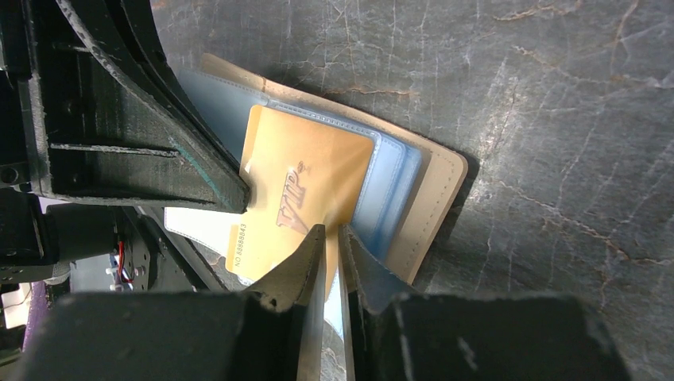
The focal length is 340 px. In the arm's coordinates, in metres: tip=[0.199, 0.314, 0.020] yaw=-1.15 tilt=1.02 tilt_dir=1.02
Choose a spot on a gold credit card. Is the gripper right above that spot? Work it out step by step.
Gold credit card: pixel (306, 186)
Where the gripper would land: (352, 226)
Offset right in the image ~ -0.007 m
Offset up in the image ~ 0.019 m
Image right, in the arm's axes = (cos(yaw), sin(yaw)) = (cos(-1.15), sin(-1.15)) = (0.408, -0.913)
Image up, in the arm's axes = (-sin(yaw), cos(yaw)) = (0.913, 0.408)
Move = offset right * image right + offset up * image up = -0.007 * (0.408, -0.913) + 0.019 * (0.913, 0.408) = (0.014, 0.014) m
Target = tip + move = (0.199, 0.314) + (0.014, 0.014) = (0.213, 0.328) m
Length of the move = sqrt(0.014**2 + 0.014**2) = 0.01980 m
Lined up (within 0.02 m)? 0.01980 < 0.02, so yes
